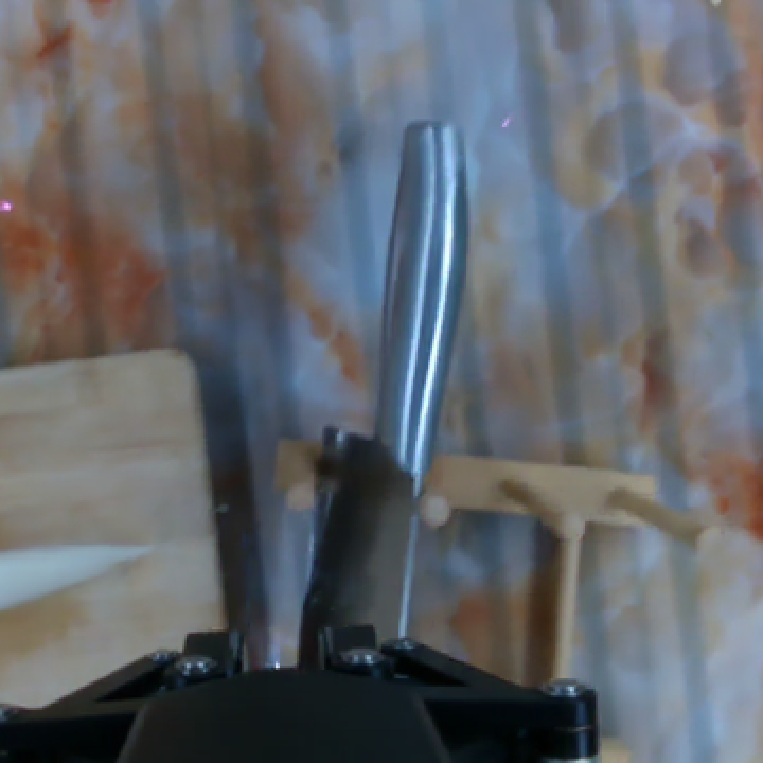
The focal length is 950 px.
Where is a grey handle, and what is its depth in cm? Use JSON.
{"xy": [429, 244], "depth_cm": 32.2}
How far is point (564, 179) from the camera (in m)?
0.410
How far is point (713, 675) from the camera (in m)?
0.412
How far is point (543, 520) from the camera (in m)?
0.408
